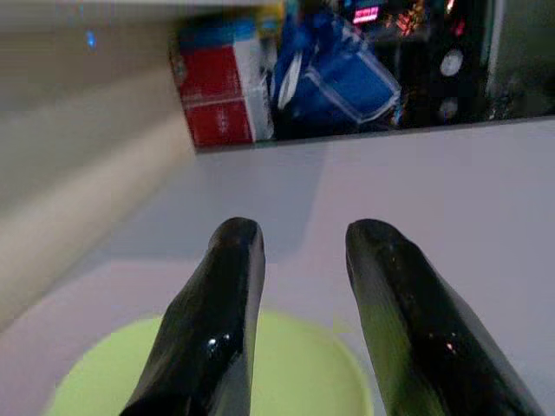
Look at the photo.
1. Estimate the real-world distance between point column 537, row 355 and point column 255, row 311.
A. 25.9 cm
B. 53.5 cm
A. 25.9 cm
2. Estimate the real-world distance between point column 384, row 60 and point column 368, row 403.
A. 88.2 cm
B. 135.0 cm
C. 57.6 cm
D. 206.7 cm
A. 88.2 cm
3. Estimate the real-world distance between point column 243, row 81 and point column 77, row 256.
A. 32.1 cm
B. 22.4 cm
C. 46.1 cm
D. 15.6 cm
C. 46.1 cm
